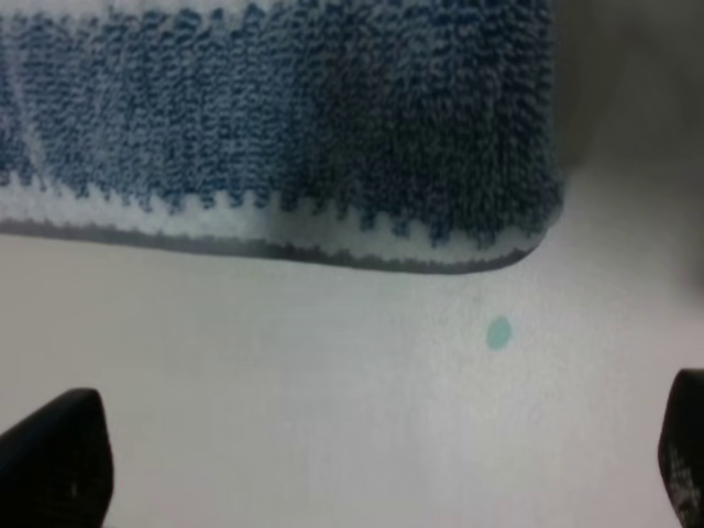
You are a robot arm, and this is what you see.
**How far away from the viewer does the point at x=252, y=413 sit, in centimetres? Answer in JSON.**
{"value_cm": 20.2}

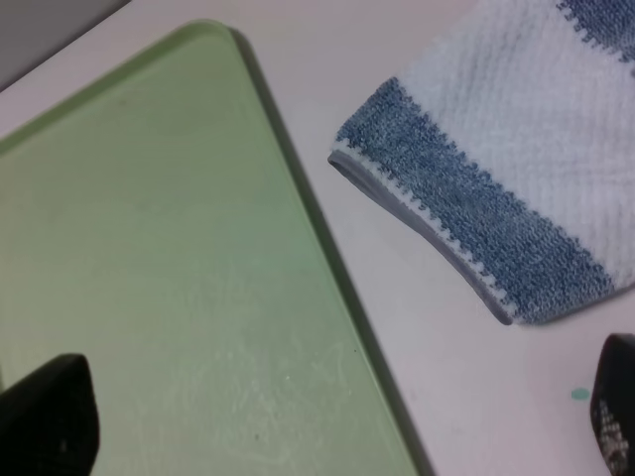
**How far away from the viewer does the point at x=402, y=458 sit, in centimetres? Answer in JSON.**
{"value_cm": 33.6}

